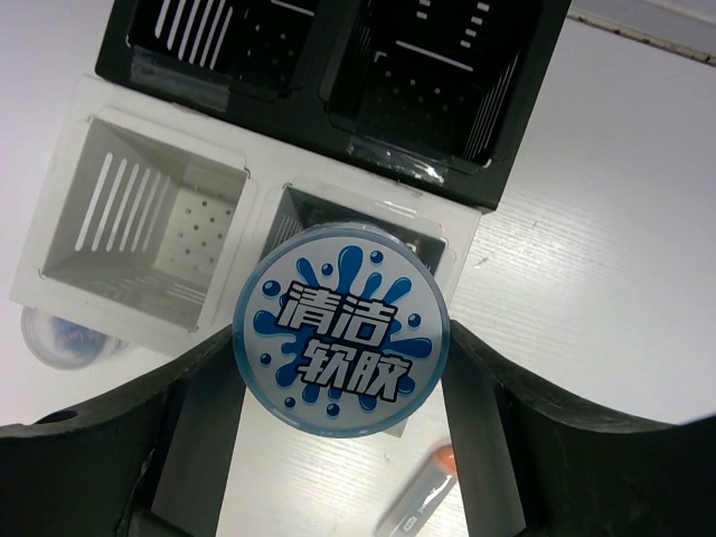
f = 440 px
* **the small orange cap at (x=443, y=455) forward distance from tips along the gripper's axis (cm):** 2.2
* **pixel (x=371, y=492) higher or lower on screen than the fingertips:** lower
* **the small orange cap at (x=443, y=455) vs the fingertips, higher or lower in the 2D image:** lower
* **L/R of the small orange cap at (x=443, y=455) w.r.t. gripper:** right
